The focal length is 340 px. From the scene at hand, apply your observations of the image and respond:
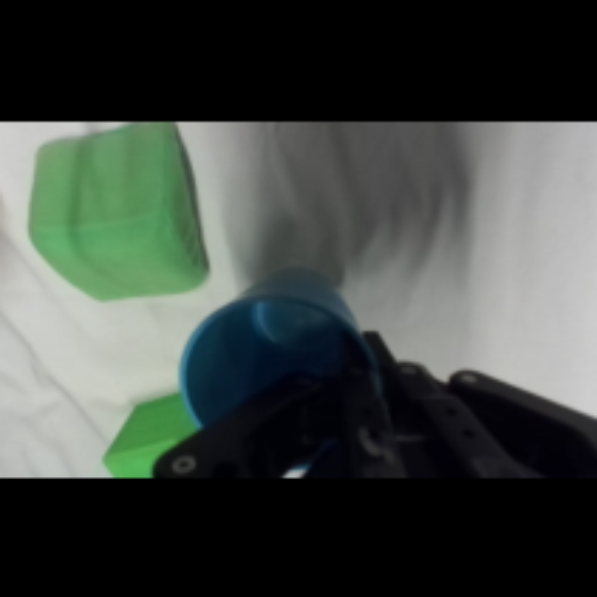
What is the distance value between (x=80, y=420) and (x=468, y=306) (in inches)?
12.43

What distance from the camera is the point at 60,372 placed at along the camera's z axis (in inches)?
10.45

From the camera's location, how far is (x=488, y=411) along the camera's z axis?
4.17 inches

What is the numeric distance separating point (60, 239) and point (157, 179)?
5.6cm

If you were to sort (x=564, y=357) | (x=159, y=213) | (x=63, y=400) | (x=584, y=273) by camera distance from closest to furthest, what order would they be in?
(x=159, y=213), (x=584, y=273), (x=564, y=357), (x=63, y=400)

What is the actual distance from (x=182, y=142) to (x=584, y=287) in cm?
27.3

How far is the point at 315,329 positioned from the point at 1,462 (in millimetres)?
320

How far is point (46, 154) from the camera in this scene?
0.190 m

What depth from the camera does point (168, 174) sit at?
0.182 metres

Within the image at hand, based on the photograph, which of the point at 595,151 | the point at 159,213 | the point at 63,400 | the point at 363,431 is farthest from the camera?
the point at 63,400

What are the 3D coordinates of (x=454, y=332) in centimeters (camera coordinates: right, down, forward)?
(11.1, 2.4, 24.2)

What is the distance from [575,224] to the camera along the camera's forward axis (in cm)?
21.1

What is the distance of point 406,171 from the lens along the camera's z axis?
0.202 m

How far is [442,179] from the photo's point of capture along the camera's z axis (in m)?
0.203

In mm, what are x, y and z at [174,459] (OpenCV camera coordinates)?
(-30, 39, 81)

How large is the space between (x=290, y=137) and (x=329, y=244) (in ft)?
0.220

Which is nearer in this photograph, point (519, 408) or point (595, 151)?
point (519, 408)

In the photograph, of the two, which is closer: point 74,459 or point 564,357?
point 564,357

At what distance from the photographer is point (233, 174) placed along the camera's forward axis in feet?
0.675

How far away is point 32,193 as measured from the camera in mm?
180

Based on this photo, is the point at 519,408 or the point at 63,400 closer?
the point at 519,408

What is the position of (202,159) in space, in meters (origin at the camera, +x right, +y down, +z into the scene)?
(-0.056, -0.081, 0.203)

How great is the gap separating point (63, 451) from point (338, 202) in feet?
1.022
